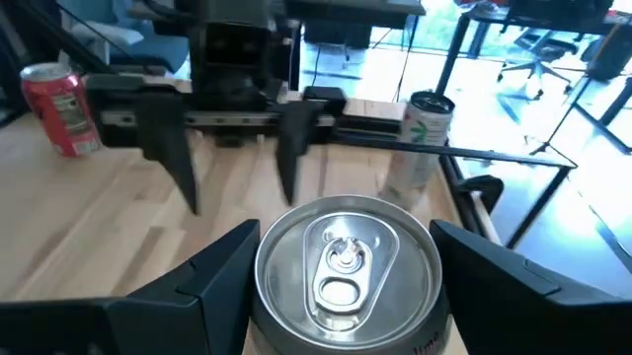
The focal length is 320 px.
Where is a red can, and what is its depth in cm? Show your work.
Location: (53, 89)
Endpoints: (45, 64), (75, 156)
Span in the image = √((75 - 45)² + (156 - 64)²) = 97 px
True span ≈ 12.9 cm
Distance from the camera = focal length × true span / span in the image = 320 × 12.9 / 97 = 42.6 cm
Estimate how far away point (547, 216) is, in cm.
174.5
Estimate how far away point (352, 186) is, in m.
0.488
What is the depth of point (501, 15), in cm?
190.2
